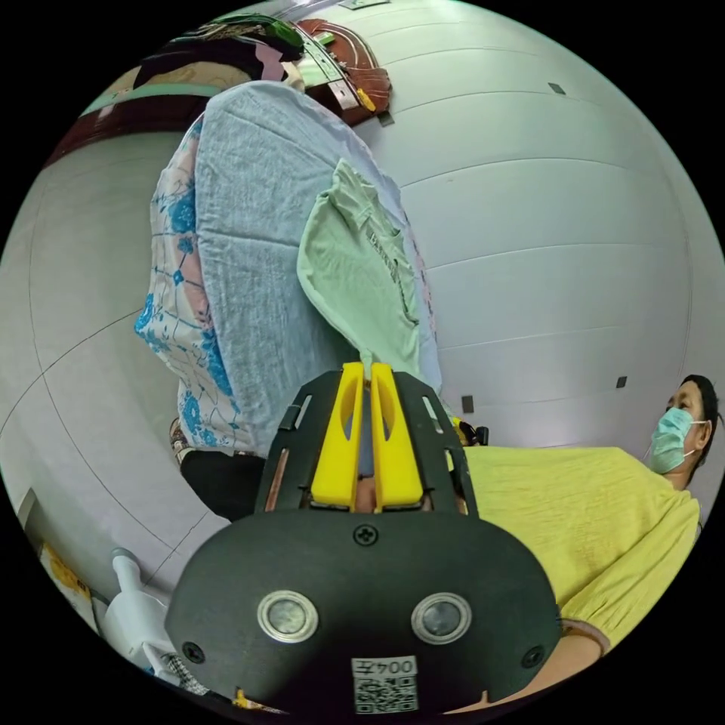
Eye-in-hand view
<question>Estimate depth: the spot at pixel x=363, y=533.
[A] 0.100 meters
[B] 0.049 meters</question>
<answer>B</answer>
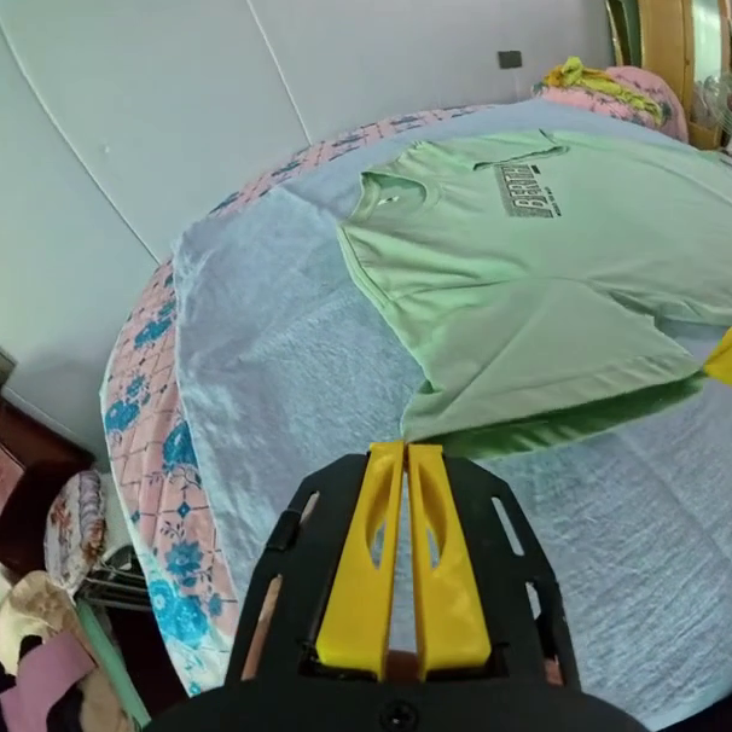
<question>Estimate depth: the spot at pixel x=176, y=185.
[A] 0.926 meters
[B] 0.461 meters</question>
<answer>A</answer>
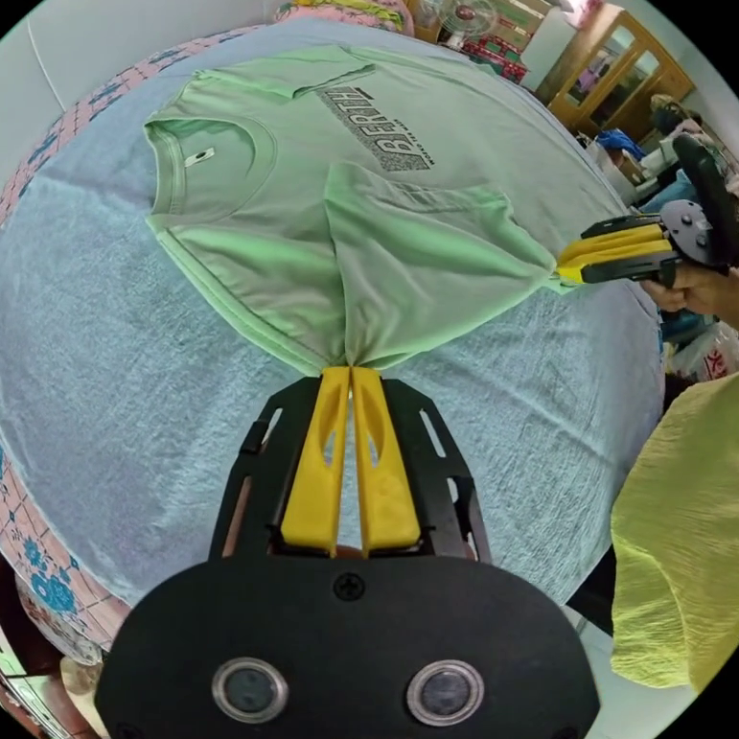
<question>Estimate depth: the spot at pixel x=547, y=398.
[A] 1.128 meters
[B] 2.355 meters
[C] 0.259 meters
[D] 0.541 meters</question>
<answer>C</answer>
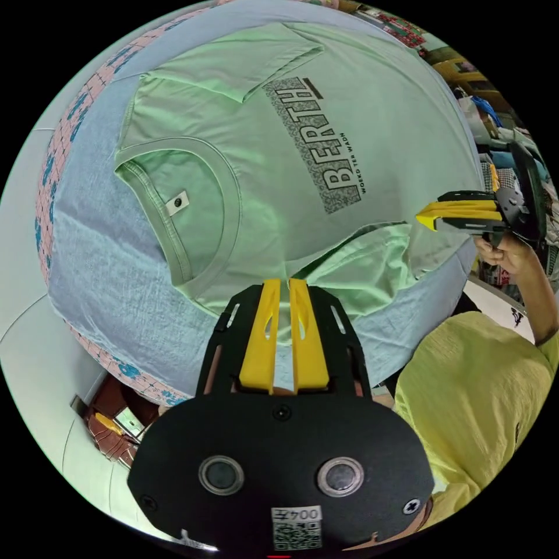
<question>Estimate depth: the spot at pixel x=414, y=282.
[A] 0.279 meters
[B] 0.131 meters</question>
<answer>A</answer>
